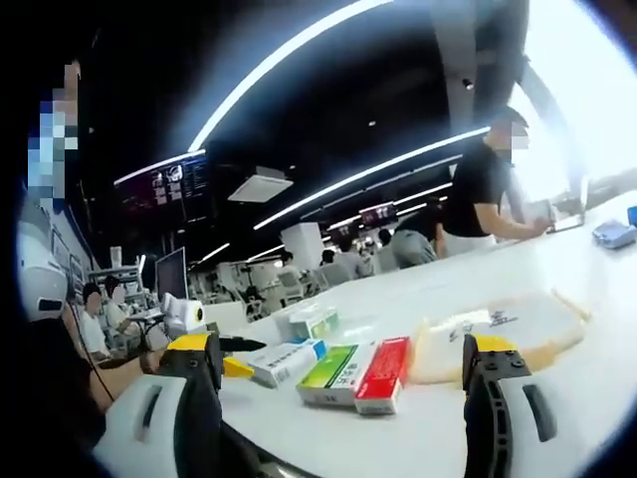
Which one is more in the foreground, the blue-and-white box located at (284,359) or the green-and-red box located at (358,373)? green-and-red box
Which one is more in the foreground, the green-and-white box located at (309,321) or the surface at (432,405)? surface at (432,405)
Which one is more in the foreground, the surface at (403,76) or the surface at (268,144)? surface at (403,76)
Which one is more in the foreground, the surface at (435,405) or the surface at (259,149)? surface at (435,405)
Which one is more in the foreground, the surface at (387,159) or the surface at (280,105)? surface at (280,105)
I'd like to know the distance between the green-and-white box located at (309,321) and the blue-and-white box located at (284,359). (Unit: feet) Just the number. 0.5
